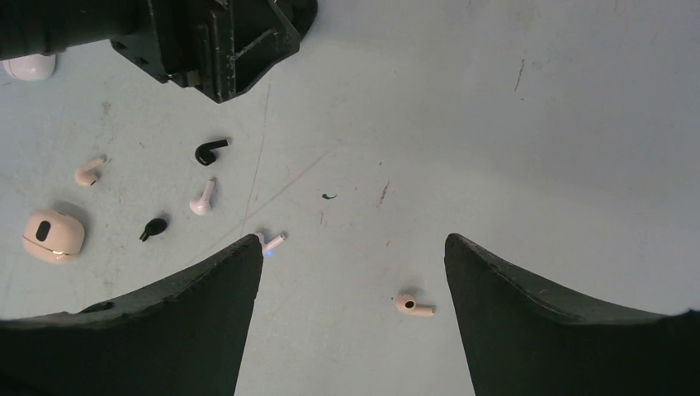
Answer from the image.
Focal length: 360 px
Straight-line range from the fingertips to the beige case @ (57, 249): 31.9 centimetres.
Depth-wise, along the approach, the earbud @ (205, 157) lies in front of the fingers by 14.5 centimetres.
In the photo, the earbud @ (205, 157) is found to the left of the gripper.
